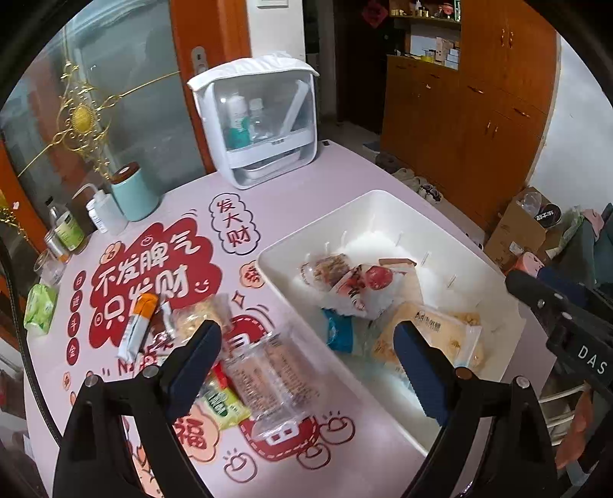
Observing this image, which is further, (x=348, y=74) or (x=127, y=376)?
(x=348, y=74)

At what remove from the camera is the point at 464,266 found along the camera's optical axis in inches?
11.47

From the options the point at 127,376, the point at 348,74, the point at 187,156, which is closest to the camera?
the point at 127,376

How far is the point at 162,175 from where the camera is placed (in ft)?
1.906

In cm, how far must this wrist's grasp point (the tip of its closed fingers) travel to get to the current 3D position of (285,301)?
12.0

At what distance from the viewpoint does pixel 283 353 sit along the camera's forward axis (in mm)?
258

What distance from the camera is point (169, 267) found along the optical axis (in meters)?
0.399

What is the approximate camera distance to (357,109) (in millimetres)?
2598

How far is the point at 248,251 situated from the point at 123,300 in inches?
10.80

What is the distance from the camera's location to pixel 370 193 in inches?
14.20

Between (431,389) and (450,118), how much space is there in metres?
1.892

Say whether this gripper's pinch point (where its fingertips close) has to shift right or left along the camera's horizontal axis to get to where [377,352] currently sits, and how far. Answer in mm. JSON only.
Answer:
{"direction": "right", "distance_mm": 84}

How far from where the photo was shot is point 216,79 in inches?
12.95

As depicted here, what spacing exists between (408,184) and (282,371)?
1.896m

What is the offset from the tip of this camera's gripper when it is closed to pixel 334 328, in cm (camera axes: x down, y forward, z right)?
(5.1, 15.4, 3.7)

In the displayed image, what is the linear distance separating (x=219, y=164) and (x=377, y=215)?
0.384 m

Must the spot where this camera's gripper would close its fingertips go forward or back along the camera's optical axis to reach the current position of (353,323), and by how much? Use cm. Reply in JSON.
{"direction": "forward", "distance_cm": 16.8}

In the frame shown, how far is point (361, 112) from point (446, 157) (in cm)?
161.3

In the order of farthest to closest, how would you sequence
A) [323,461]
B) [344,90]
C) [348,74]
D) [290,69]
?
[344,90] > [348,74] > [290,69] > [323,461]

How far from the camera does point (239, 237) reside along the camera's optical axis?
43.8cm

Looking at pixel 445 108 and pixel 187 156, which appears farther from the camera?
pixel 445 108

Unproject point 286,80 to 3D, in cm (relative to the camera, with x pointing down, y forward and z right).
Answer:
(-39.9, 41.3, -4.0)

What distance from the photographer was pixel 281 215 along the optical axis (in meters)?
0.471

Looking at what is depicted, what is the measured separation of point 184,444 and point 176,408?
0.265m

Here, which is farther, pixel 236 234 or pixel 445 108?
pixel 445 108

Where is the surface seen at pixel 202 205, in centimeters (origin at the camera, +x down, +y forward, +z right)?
(-12.9, 51.6, -24.3)

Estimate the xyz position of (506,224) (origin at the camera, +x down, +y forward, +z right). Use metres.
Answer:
(-0.217, 1.044, 1.240)
